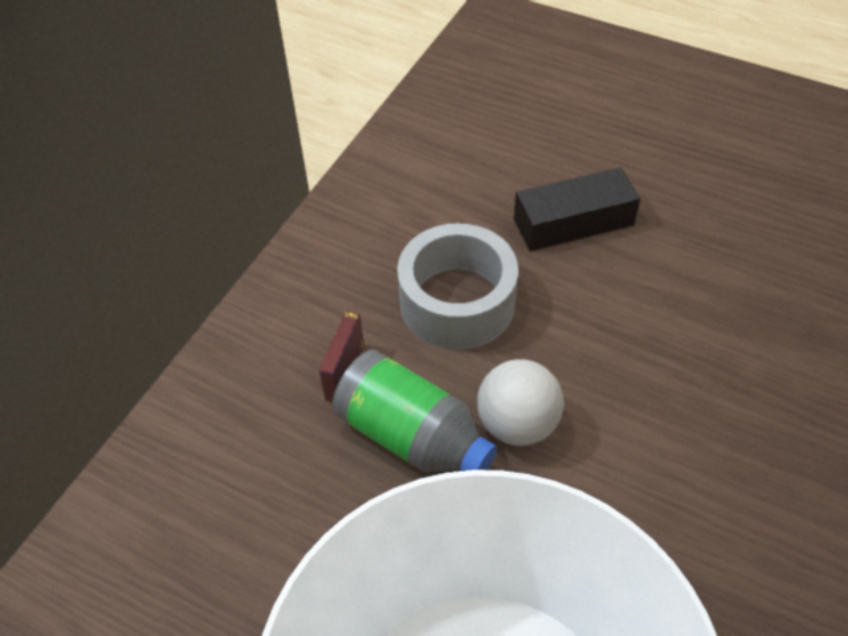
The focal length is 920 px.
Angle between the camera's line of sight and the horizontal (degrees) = 53
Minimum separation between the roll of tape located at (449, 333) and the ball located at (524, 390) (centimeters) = 4.9
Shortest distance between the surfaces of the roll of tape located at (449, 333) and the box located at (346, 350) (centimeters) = 4.2
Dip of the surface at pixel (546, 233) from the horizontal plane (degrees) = 90
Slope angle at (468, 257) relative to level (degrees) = 90
